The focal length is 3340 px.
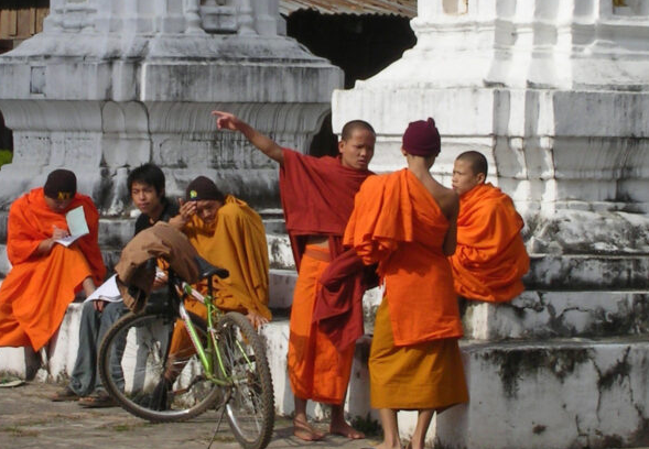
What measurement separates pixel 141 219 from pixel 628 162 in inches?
95.0

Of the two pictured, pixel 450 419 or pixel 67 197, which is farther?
pixel 67 197

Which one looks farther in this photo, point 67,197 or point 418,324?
point 67,197

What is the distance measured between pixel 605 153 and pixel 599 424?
1.96 metres

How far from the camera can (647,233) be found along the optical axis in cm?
1602

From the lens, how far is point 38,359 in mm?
17776

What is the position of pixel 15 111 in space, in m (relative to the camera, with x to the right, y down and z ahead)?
(-1.88, -0.69, 20.36)

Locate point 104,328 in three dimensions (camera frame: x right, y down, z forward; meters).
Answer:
(-1.07, 0.51, 16.26)

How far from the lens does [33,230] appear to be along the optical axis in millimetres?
17402

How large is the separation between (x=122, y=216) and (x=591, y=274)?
446 centimetres

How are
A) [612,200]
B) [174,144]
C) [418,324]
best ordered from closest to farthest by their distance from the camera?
1. [418,324]
2. [612,200]
3. [174,144]

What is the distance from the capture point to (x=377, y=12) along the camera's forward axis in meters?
30.8

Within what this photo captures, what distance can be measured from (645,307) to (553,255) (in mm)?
491

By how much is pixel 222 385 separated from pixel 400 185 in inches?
52.3

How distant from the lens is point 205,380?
1541cm

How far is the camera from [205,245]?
52.6 ft

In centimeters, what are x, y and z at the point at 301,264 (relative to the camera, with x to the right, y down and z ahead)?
(-10, 18, 1492)

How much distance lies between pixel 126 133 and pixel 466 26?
3.50 meters

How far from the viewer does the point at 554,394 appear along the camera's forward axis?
1433 cm

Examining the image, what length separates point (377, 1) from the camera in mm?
32117

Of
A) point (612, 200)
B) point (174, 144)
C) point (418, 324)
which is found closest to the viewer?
point (418, 324)

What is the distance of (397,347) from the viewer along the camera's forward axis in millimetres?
13747

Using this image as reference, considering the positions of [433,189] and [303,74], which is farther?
[303,74]
